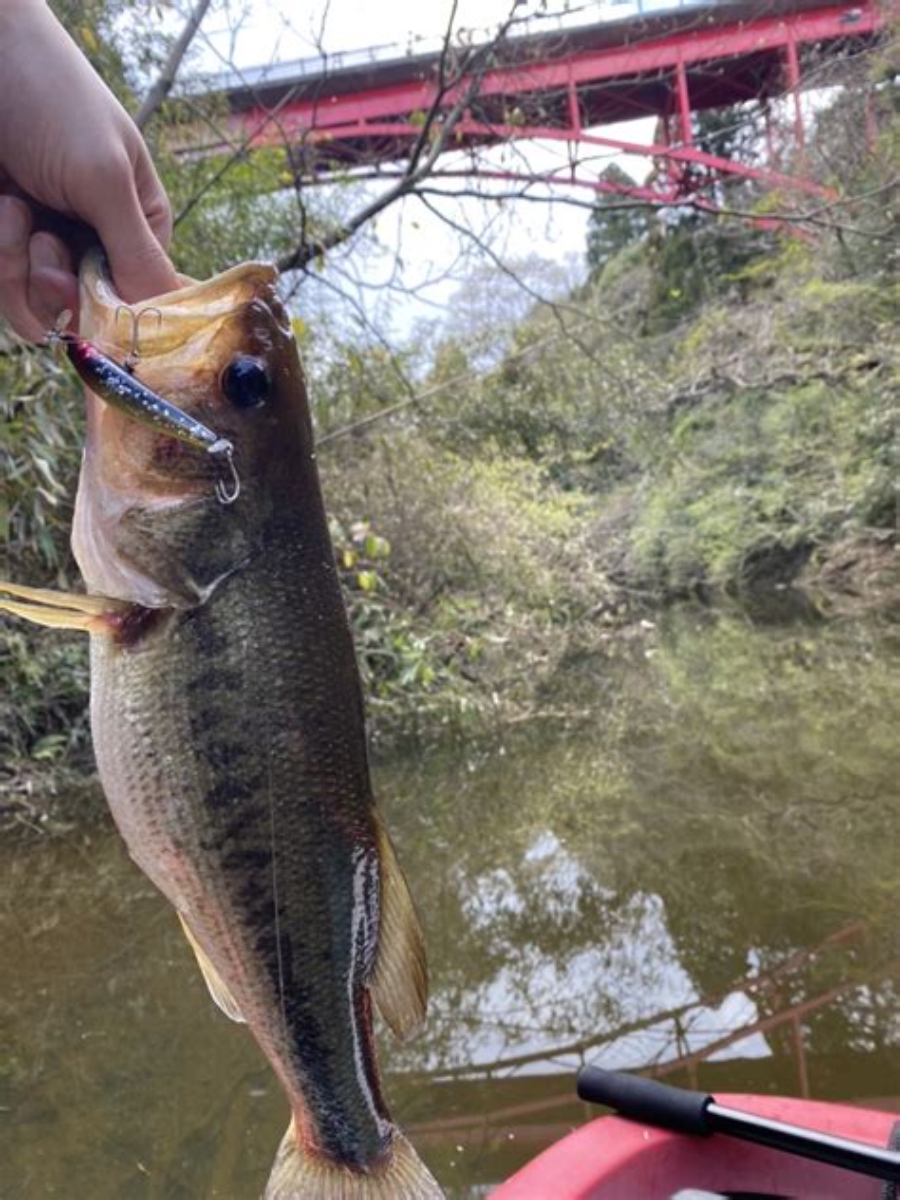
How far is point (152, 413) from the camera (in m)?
0.331
